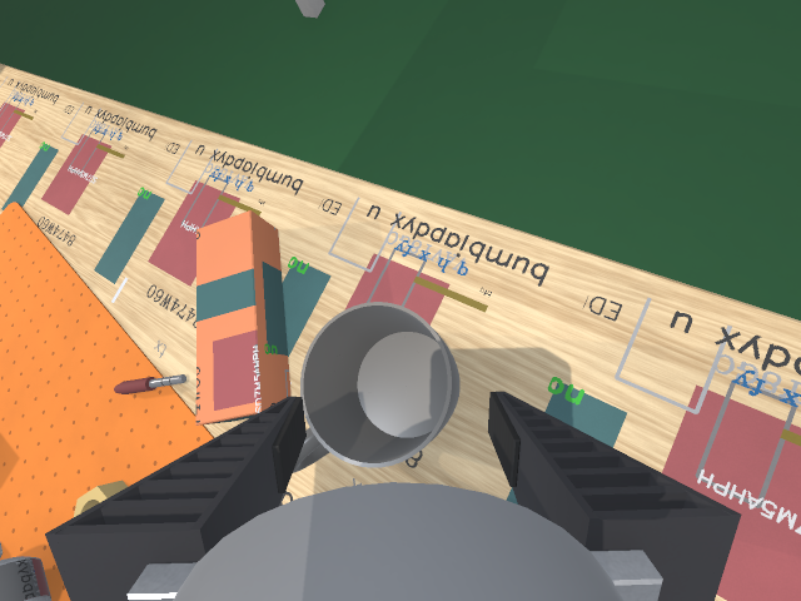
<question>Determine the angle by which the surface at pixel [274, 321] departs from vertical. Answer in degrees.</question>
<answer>0</answer>
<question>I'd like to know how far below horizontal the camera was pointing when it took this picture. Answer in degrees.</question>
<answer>68</answer>
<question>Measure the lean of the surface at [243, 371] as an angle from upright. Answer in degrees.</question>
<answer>90</answer>
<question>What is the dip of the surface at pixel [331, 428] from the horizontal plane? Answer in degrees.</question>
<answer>88</answer>
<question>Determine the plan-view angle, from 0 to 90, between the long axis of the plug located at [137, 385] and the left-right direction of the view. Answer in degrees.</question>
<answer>7</answer>
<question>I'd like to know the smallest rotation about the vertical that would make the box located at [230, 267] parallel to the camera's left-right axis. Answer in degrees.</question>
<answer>80</answer>
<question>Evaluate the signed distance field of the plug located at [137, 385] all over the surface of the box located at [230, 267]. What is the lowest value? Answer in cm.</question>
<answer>3.7</answer>
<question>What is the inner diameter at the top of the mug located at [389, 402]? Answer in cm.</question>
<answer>6.9</answer>
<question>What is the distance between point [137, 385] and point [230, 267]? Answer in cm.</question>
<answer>12.1</answer>
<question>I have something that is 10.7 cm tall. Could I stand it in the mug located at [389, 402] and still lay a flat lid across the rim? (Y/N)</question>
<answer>N</answer>
